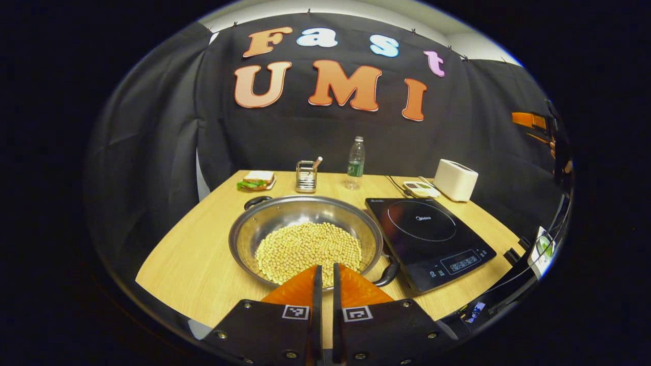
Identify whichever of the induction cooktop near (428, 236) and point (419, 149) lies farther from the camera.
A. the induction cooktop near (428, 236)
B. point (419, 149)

B

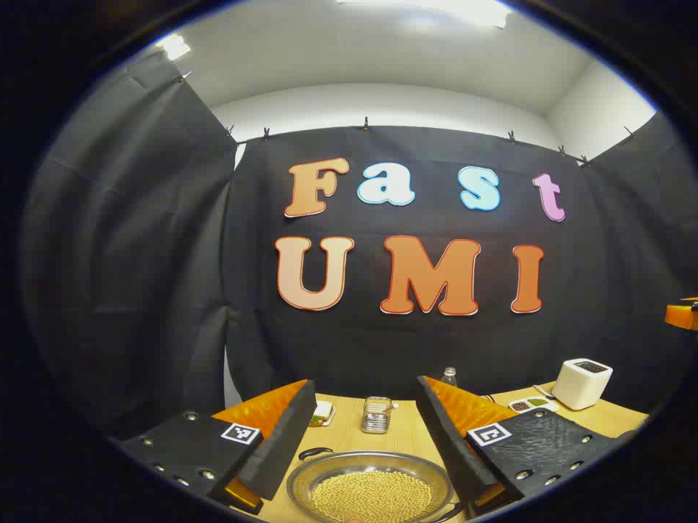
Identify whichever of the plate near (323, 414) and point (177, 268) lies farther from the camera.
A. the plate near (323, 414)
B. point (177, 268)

B

